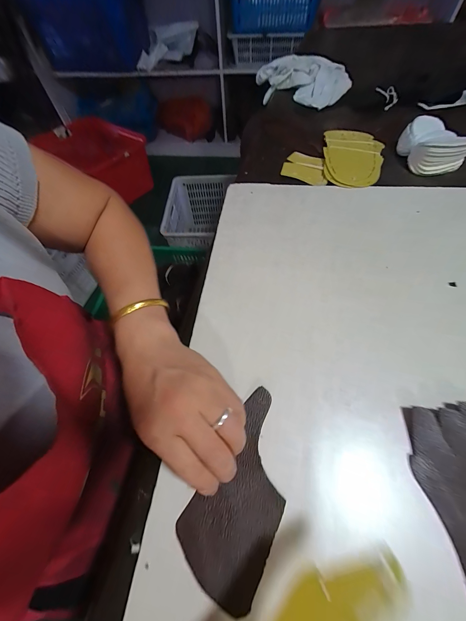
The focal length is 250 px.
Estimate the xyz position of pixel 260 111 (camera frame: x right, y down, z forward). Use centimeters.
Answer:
(7.4, -53.0, 66.0)

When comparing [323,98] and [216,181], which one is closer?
[323,98]

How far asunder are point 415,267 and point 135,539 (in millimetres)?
416

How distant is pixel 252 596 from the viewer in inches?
6.96

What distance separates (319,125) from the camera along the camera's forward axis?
545 mm

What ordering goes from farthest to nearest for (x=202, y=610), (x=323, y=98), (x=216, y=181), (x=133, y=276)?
1. (x=216, y=181)
2. (x=323, y=98)
3. (x=133, y=276)
4. (x=202, y=610)

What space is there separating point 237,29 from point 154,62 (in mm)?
591

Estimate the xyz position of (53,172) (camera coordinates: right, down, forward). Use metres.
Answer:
(-0.170, -0.131, 0.235)

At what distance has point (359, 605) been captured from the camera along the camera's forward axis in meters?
0.124

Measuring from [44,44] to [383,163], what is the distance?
2.334 m

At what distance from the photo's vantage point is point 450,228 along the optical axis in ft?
1.140

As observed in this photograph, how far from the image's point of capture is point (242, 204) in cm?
41.0

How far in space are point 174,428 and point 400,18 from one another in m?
2.788

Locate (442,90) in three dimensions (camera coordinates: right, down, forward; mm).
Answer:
(495, -521, 586)

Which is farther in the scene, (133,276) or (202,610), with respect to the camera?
(133,276)

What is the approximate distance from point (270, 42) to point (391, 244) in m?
1.890

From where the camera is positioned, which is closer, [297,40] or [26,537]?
[26,537]

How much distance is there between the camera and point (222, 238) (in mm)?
365

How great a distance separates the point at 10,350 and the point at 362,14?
2.756m

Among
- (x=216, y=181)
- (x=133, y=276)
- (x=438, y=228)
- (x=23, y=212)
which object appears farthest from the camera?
(x=216, y=181)

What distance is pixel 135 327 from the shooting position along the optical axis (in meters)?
0.229

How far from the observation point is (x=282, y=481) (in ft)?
0.690

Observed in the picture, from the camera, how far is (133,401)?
0.644 feet
